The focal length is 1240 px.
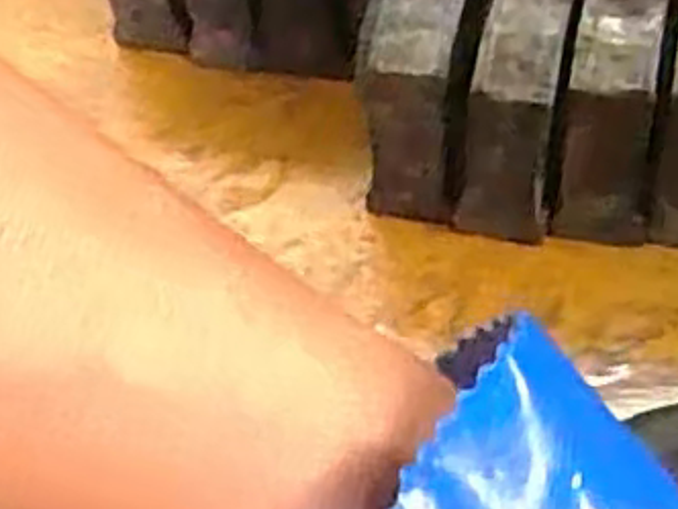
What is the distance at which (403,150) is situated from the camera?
0.975 meters

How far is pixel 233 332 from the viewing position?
0.809ft

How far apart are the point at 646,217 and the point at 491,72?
0.621ft

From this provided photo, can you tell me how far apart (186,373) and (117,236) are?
1.17 inches

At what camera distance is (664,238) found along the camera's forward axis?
976 millimetres

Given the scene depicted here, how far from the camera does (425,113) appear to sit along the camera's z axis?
3.072 feet

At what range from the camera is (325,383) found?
0.248 meters

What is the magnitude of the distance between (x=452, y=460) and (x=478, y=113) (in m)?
0.700

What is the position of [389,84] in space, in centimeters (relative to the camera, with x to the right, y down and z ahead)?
(3.7, -12.7, 92.8)

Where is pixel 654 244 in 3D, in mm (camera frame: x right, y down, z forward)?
(253, -8, 984)

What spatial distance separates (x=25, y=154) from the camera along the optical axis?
9.41 inches

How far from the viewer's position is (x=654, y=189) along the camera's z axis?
0.944 metres

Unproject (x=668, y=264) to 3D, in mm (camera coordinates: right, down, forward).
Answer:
(267, 9, 991)

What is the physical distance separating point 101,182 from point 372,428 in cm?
7.1

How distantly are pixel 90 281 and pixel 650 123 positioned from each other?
0.719 metres

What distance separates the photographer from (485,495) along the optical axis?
23.4 centimetres

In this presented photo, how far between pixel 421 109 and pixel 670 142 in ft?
0.618

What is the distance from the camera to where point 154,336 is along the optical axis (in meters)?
0.240
